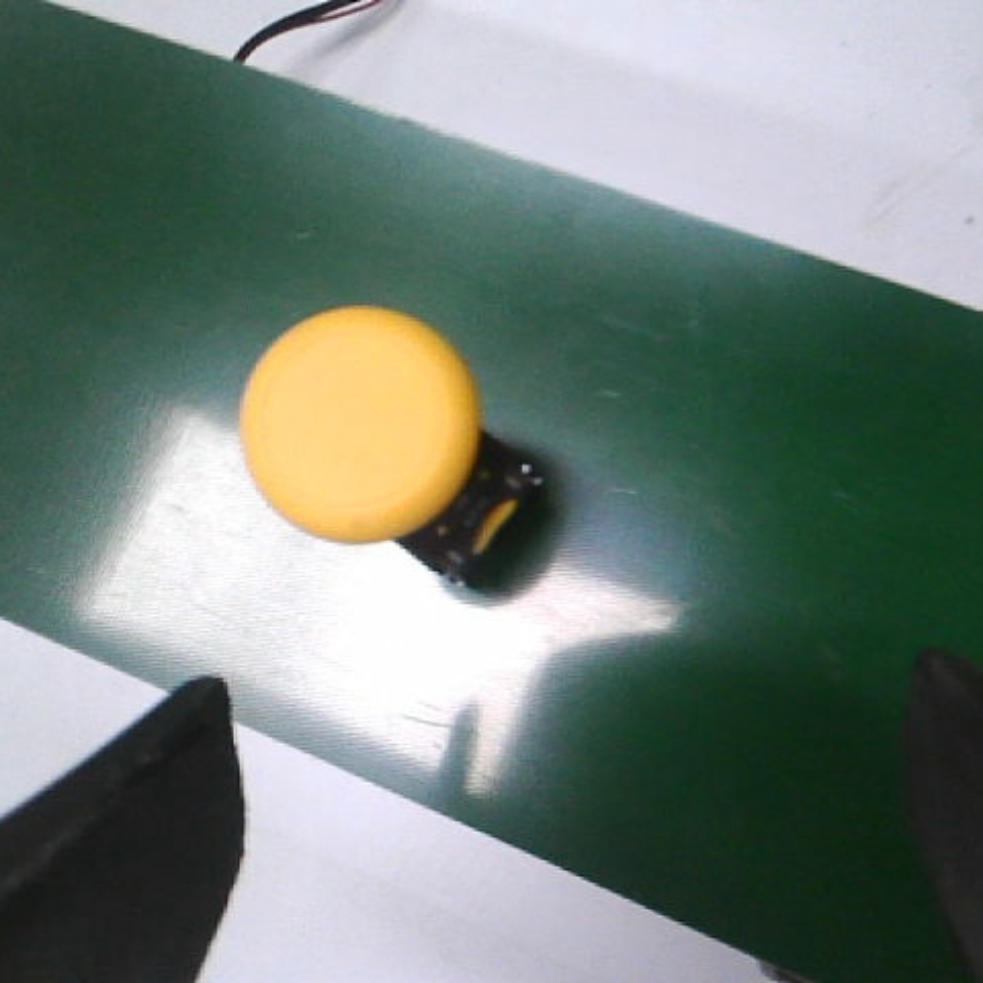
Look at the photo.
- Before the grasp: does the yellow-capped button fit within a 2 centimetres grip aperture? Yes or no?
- No.
